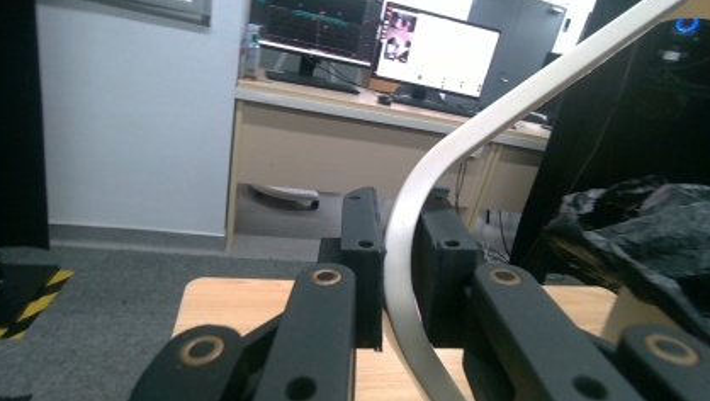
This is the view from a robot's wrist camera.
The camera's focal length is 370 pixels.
what is distance of the spot at (253, 111) to the camera
Options: 145 centimetres | 419 centimetres | 246 centimetres
145 centimetres
The spot at (447, 281) and the spot at (293, 221): which of them is farther from the lens?
Options: the spot at (447, 281) | the spot at (293, 221)
the spot at (293, 221)
What's farther from the viewpoint: the spot at (591, 22) or the spot at (522, 153)?
Options: the spot at (522, 153) | the spot at (591, 22)
the spot at (522, 153)
How far apart are the spot at (253, 111) and the spot at (43, 208) in real space, point to point?
Options: 126 centimetres | 76 centimetres
76 centimetres
What is the distance between the camera and the spot at (4, 211)?
Options: 53 centimetres | 25 centimetres | 110 centimetres | 12 centimetres
110 centimetres
